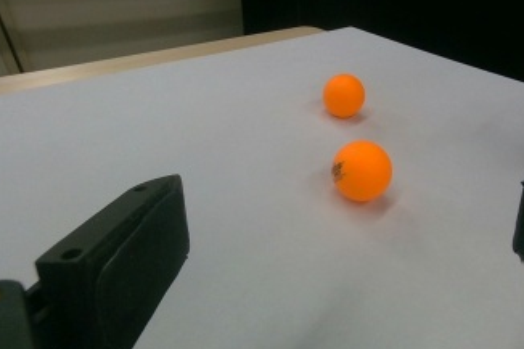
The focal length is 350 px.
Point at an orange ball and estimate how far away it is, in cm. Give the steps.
Location: (360, 168)
Edges: (340, 149), (383, 192)
Size in the image = sqrt((383 - 340)^2 + (192 - 149)^2) = 61 px
True size ≈ 3.9 cm
Depth = focal length * true size / size in the image = 350 * 3.9 / 61 = 22.4 cm
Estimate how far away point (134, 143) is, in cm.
26.8
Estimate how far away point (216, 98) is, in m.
0.341
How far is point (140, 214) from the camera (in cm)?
6.7
